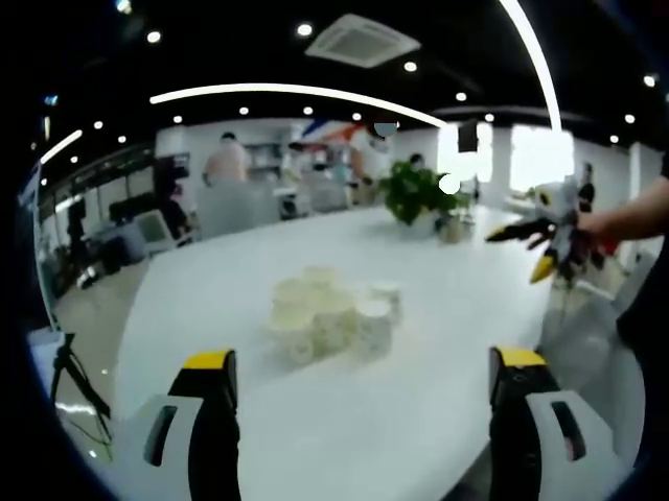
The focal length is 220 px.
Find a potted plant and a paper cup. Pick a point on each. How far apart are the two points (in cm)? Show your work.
Potted plant: at (416, 200), depth: about 79.5 cm
Paper cup: at (372, 341), depth: about 30.5 cm
Offset in the image plane: about 38.8 cm
Depth offset = 79.5 - 30.5 = 49.0 cm
Distance = sqrt(offset in the image plane^2 + depth offset^2) = sqrt(38.8^2 + 49.0^2) = 62.5 cm
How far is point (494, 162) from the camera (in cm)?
431.0
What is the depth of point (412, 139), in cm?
580.5
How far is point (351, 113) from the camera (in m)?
5.322
